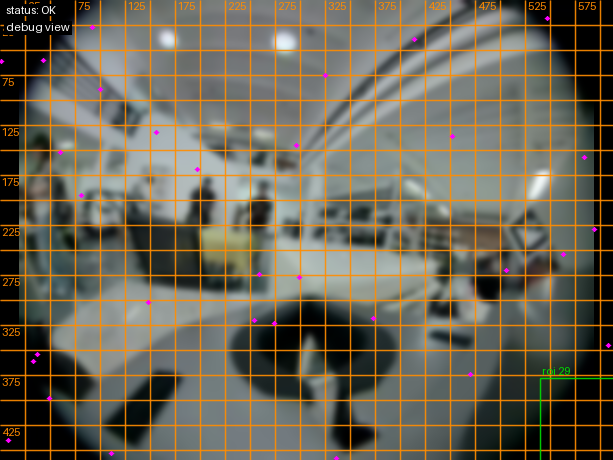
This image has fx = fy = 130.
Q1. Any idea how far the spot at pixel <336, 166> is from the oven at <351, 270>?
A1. 3.57 meters

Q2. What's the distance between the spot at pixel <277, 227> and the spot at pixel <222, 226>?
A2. 2.80 meters

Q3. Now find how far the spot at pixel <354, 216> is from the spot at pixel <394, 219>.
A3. 0.64 meters

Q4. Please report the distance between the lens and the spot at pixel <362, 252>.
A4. 0.36 meters

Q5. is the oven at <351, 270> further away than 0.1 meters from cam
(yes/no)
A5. Yes

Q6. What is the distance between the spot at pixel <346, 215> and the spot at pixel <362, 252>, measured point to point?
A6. 1.57 meters

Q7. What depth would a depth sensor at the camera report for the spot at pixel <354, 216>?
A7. 1.72 meters

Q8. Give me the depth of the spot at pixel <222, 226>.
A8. 3.14 meters

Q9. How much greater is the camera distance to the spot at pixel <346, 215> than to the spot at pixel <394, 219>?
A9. 0.75 meters

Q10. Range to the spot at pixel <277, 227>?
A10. 5.80 meters

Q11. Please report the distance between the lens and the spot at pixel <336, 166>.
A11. 3.25 meters

